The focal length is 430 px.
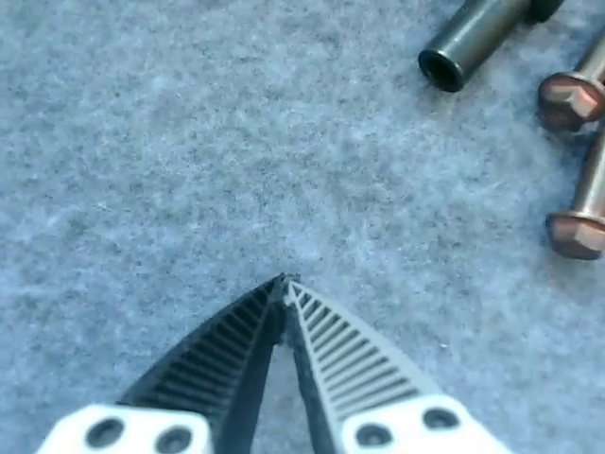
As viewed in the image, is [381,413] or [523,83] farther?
[523,83]

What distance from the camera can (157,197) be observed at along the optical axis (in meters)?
0.143

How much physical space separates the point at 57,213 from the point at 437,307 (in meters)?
0.129

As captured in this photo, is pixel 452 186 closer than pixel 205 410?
No

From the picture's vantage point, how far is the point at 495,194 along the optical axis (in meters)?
0.139

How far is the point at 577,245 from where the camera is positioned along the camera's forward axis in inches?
4.97

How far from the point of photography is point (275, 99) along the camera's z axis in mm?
145

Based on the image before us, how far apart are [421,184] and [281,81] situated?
0.192 feet

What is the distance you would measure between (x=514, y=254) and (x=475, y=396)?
0.046 metres

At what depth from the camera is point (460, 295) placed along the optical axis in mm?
136

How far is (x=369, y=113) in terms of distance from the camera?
0.470 feet

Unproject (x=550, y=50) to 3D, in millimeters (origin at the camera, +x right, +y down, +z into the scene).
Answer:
(84, -59, 144)

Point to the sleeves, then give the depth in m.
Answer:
(473, 39), 0.131 m

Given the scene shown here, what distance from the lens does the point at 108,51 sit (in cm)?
14.8

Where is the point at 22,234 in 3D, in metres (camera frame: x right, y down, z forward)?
(-0.094, 0.002, 0.143)

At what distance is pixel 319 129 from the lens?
0.143m
